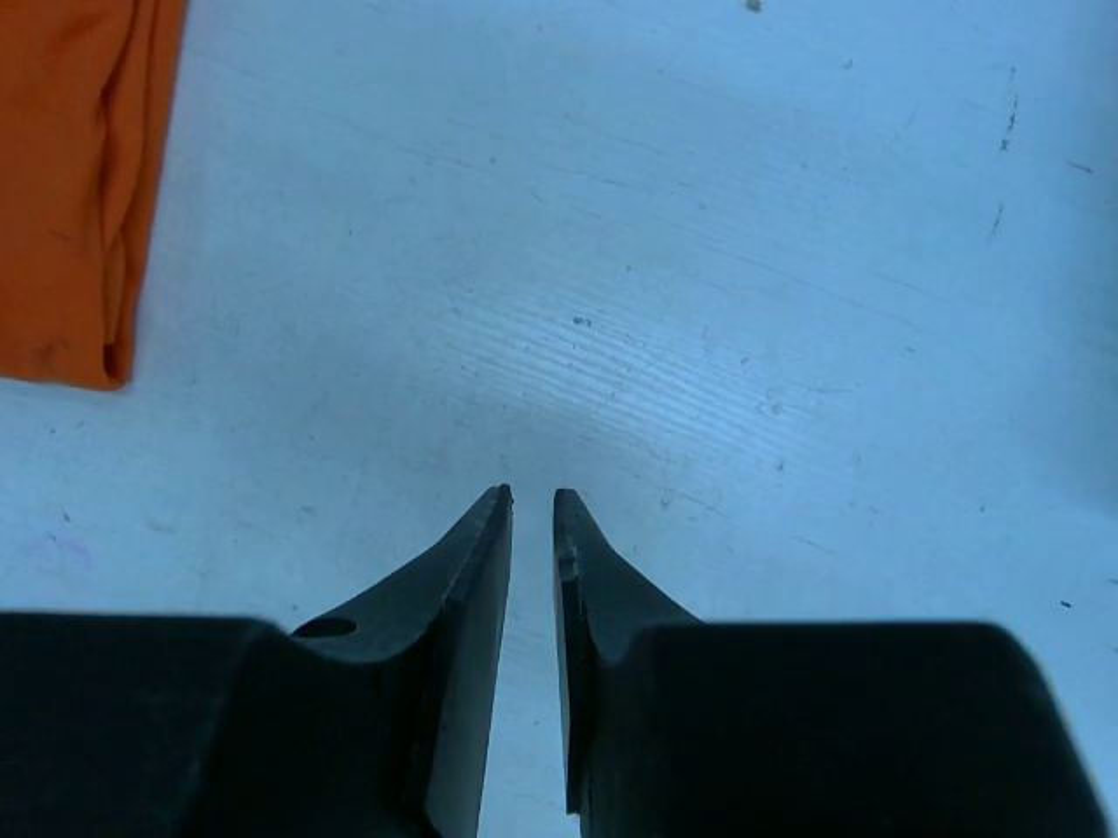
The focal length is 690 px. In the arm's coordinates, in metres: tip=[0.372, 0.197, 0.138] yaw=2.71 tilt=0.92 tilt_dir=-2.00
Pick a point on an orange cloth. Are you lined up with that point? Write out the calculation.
Orange cloth: pixel (88, 65)
Spot straight below the gripper: (545, 481)
Error right in the picture ≈ -0.173 m
Error up in the picture ≈ 0.155 m
Picture right, in the arm's axes = (cos(yaw), sin(yaw)) = (cos(2.71), sin(2.71)) = (-0.908, 0.418)
Picture up, in the arm's axes = (-sin(yaw), cos(yaw)) = (-0.418, -0.908)
Move = error right * picture right + error up * picture up = -0.173 * (-0.908, 0.418) + 0.155 * (-0.418, -0.908) = (0.092, -0.213) m
Goal = tip + move = (0.372, 0.197) + (0.092, -0.213) = (0.464, -0.016) m
Length of the move = sqrt(0.092^2 + (-0.213)^2) = 0.232 m
Lined up (within 0.02 m)? 0.232 >= 0.02, so no
